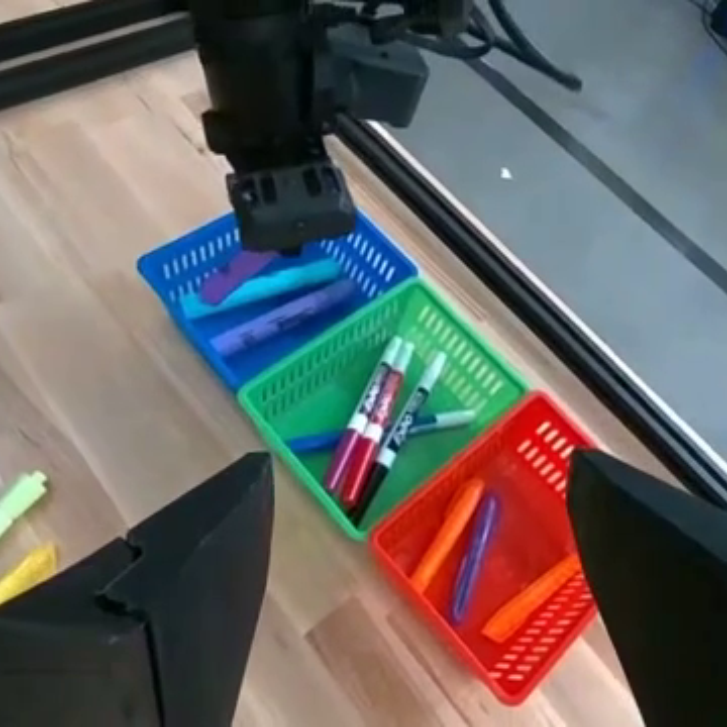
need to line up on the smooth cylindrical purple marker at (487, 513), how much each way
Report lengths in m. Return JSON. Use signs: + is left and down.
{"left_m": -0.066, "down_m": 0.181}
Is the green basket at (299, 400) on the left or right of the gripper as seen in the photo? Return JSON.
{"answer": "left"}
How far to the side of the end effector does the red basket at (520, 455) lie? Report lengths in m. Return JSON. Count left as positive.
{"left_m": -0.093}
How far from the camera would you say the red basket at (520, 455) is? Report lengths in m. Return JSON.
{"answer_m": 0.447}
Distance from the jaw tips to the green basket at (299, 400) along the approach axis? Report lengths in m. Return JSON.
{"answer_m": 0.310}
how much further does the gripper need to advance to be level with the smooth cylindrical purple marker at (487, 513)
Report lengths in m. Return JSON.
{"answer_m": 0.266}
